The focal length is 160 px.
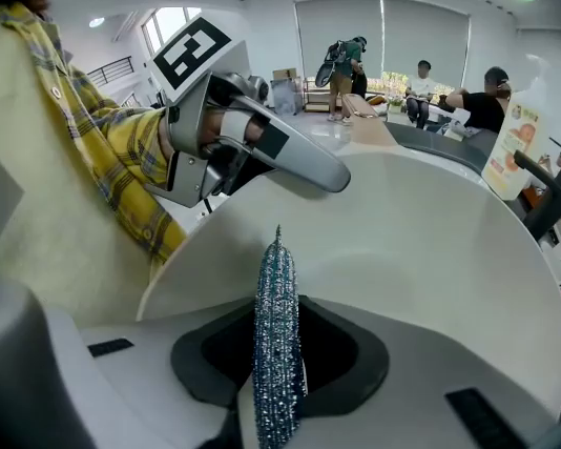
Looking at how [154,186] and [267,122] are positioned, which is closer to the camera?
[267,122]

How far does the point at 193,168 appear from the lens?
112 millimetres

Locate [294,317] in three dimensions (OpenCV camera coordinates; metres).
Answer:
(0.008, 0.051, 0.081)

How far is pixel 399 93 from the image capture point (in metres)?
1.967

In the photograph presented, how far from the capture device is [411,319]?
0.116 meters

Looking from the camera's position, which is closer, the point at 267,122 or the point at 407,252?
the point at 267,122

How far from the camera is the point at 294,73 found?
2.461 m

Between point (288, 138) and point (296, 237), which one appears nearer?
point (288, 138)

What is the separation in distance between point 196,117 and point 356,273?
0.618ft

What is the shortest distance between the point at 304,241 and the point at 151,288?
0.417ft

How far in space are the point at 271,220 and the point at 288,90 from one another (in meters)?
3.639

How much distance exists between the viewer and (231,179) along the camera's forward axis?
154mm

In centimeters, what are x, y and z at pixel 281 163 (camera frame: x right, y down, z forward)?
(0.0, -4.1, 10.3)

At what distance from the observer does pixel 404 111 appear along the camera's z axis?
113.3 cm

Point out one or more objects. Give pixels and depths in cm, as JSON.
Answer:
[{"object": "scrubber", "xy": [275, 338], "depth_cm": 7.1}, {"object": "pan", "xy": [429, 243], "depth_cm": 12.8}]

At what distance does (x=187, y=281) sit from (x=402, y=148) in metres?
0.221

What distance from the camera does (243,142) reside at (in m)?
0.101

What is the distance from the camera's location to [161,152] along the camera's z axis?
0.122 metres
